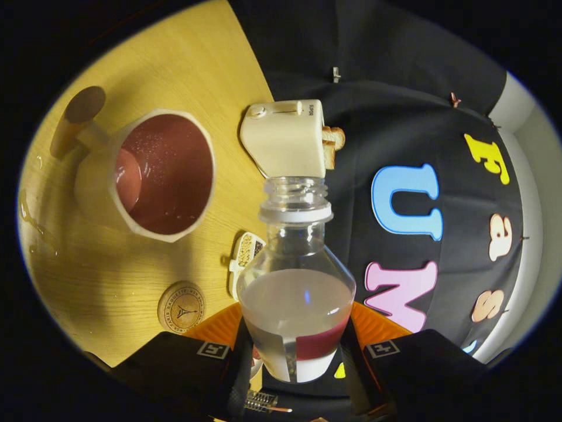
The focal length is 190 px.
(1) Hey, which is nearer the camera, the bottle at <297, 275> or the cream toaster at <284, 139>?
Solution: The bottle
(2) Judge whether the little round coaster at <181, 308> lies more than 0.1 metres away from the camera. (Y/N)
Solution: Y
(3) Can you tell how far point <240, 350> is from the camera?
Solution: 0.071 metres
(4) Need depth of point <408, 260> from the camera.
Solution: 0.550 metres
(5) point <163, 305> vs point <398, 191>, which is further away
Solution: Point <398, 191>
